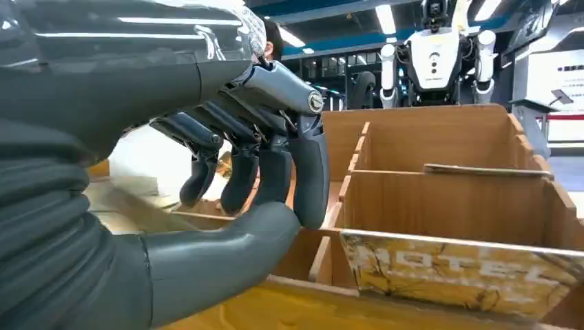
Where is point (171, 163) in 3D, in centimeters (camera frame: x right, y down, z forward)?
(-24.2, -0.6, 57.1)

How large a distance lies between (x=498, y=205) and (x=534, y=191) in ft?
0.055

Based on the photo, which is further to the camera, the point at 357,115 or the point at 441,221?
the point at 357,115

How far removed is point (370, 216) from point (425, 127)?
0.311 ft

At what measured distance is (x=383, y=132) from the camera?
243 mm

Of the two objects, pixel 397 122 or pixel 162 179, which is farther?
pixel 162 179

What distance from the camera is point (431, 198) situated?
0.165m

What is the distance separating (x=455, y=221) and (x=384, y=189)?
42mm

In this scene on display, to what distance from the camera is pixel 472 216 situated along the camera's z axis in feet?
0.519

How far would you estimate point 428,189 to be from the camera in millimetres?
164

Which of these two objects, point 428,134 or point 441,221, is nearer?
point 441,221

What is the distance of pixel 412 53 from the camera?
178.4 cm

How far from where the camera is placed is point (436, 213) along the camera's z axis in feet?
0.543

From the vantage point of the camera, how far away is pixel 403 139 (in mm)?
237

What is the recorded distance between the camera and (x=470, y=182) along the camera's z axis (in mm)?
155

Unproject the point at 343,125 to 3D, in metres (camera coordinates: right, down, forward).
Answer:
(0.040, -0.036, 0.256)

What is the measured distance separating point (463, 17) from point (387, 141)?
73.80 inches

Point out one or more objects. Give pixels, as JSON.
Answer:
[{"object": "card", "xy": [454, 271]}]
